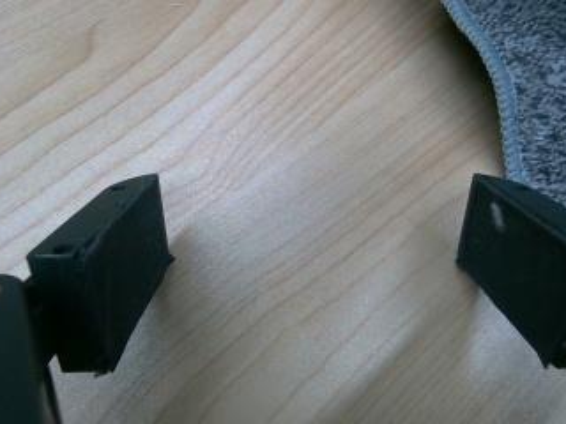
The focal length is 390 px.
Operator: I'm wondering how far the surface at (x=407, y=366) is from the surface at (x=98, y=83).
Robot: 5 inches.
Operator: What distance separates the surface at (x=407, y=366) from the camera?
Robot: 4 inches.
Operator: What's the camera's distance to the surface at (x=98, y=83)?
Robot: 5 inches.
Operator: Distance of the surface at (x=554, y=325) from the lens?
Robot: 3 inches.
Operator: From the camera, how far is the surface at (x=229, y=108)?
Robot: 5 inches.
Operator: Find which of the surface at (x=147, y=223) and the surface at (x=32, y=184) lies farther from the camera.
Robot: The surface at (x=32, y=184).
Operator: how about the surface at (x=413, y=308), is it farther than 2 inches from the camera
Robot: Yep.
